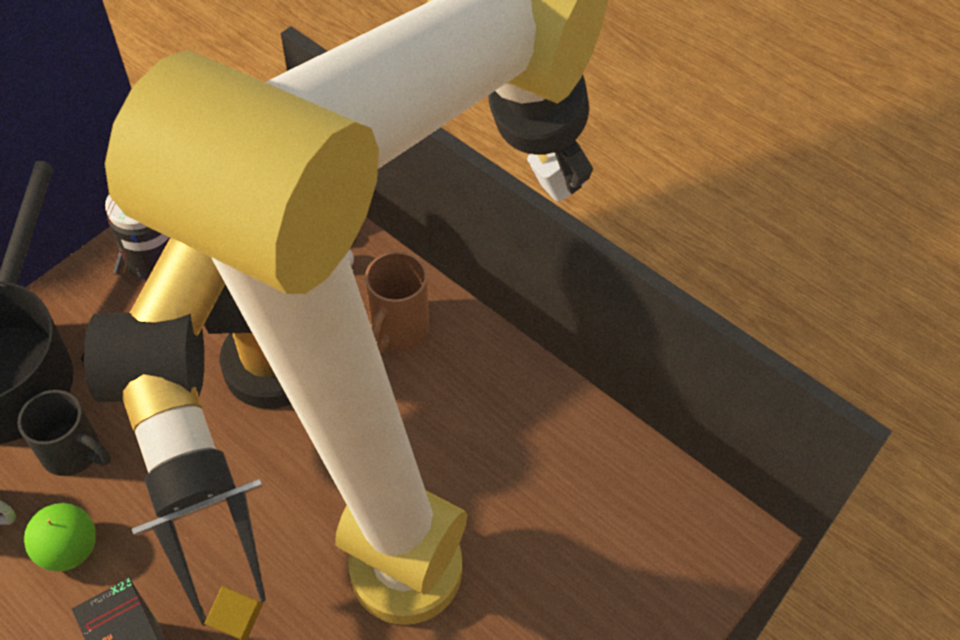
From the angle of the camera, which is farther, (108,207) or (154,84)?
(108,207)

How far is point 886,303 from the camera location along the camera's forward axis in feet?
8.484

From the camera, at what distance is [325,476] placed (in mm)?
1315

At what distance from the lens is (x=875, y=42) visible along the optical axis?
3.065 meters

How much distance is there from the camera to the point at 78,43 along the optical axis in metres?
1.721

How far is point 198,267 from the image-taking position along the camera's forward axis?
1.155m

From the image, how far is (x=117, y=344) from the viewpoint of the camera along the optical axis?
1.127 meters

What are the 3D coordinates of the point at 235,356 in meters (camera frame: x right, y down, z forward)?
(-0.292, 0.044, 1.363)

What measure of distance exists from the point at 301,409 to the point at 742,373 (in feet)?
2.261

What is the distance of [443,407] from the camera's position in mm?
1368

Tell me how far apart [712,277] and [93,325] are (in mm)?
1747

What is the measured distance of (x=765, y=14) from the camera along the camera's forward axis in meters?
3.122

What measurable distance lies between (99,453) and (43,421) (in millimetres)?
99

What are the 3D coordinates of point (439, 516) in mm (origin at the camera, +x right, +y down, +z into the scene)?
(-40, 193, 1122)

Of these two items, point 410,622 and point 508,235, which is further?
point 508,235

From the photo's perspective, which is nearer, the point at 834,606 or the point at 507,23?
the point at 507,23

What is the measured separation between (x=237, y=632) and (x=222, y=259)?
2.014 ft

